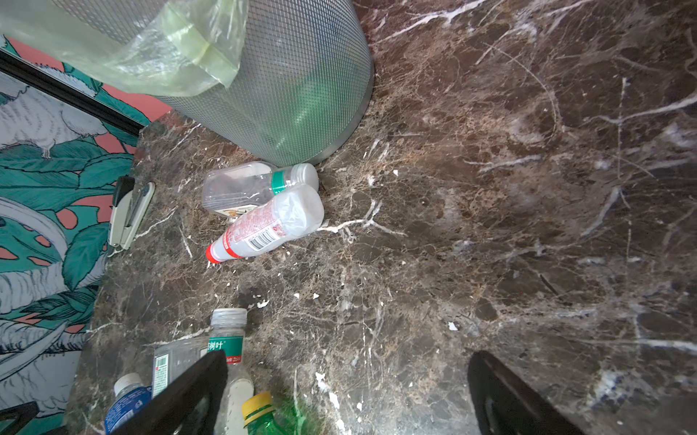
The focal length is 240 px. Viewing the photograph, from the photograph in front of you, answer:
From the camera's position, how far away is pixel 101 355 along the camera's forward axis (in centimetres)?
50.0

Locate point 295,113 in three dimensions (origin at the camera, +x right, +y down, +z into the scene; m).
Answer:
(-0.054, -0.113, 0.262)

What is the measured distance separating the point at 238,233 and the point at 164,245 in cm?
29.7

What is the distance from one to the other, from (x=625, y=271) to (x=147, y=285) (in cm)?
67.1

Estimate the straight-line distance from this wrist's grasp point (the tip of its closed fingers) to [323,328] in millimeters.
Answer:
190

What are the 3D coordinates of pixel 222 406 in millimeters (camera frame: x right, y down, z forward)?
(-131, 178, 257)

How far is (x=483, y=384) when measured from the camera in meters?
0.077

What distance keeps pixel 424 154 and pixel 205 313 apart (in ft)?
1.246

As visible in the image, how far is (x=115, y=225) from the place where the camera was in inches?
21.03

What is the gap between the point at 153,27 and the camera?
0.505 feet

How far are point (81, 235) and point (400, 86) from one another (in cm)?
81.6

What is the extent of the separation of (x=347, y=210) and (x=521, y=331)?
19.6cm

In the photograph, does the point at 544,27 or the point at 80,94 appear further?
the point at 80,94

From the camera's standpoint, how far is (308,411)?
25.9 cm

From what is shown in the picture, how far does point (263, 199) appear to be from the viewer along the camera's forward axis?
1.028ft

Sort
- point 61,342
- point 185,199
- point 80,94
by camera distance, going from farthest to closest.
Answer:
point 80,94 > point 61,342 > point 185,199

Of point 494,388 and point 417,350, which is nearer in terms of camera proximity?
point 494,388

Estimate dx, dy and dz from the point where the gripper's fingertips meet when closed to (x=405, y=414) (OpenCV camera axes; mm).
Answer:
(53, 105, 121)

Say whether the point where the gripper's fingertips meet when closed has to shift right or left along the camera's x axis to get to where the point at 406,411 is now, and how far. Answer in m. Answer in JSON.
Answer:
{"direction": "right", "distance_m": 0.055}

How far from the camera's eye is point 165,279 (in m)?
0.454

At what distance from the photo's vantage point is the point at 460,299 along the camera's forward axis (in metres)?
0.216

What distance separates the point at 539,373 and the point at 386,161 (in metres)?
0.224

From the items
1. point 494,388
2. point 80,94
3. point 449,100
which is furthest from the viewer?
point 80,94

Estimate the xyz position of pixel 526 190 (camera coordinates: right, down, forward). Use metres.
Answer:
(0.157, -0.029, 0.213)

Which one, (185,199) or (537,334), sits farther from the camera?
(185,199)

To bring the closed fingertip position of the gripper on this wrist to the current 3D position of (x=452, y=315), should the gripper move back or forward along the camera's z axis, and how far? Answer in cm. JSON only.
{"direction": "forward", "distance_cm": 12.2}

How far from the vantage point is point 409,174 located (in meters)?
0.269
